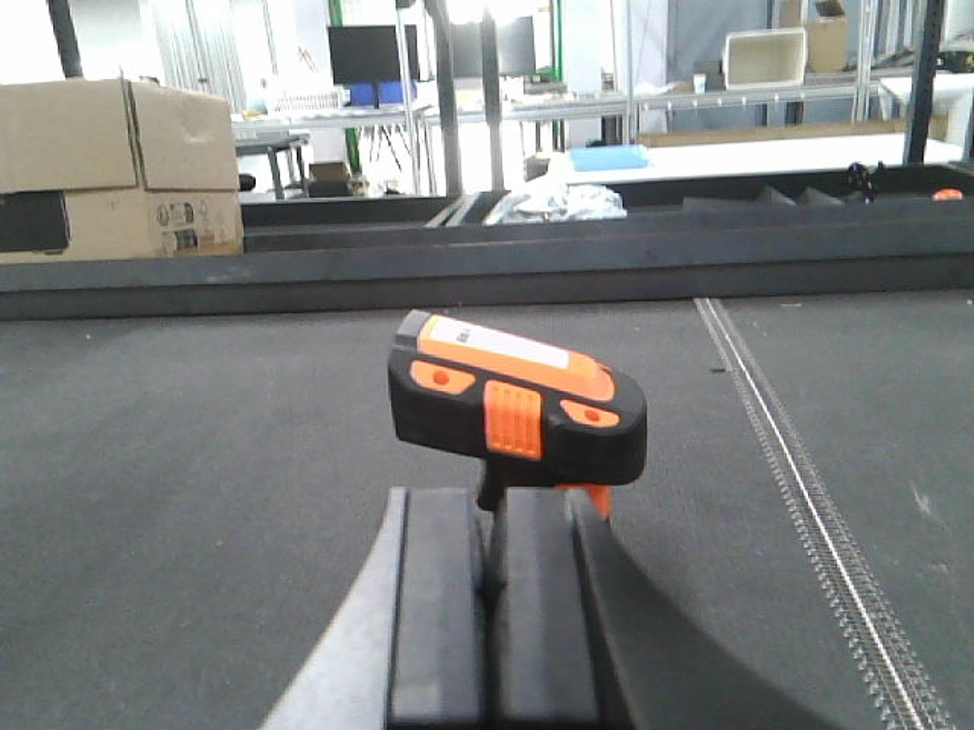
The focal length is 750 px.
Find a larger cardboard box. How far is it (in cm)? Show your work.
Location: (119, 168)
Endpoints: (113, 79), (121, 257)
Span in the image = √((121 - 113)² + (257 - 79)²) = 178 px
Physical span ≈ 21.9 cm
Distance = focal length · physical span / span in the image = 750 · 21.9 / 178 = 92.3 cm
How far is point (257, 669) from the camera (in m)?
0.379
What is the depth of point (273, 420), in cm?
65.6
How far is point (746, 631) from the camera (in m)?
0.383
